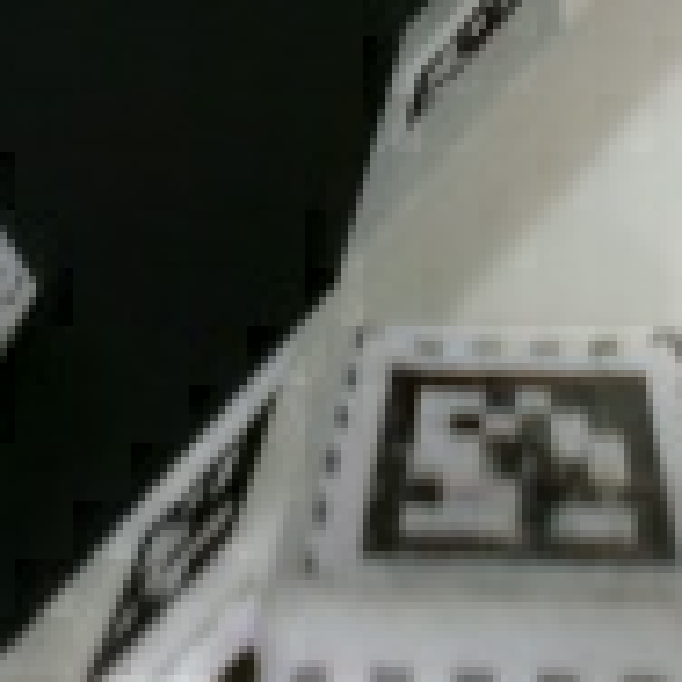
In this image, the depth of the point at (90, 344) is roughly 0.219 metres.
Straight-line distance, the point at (134, 105) to the point at (83, 272): 0.021 metres.
Relative to the camera, the point at (83, 272) sits at a depth of 0.216 metres.
The point at (598, 97) and the point at (395, 185) differ in depth, and the closer of them is the point at (598, 97).
The point at (134, 105) lies at roughly 0.207 metres from the camera.
Along the camera's viewing axis, the point at (3, 584) is 0.232 metres out.
The depth at the point at (199, 76) is 0.204 metres.
The estimated distance from the point at (90, 344) to the point at (395, 185) is 0.090 metres.
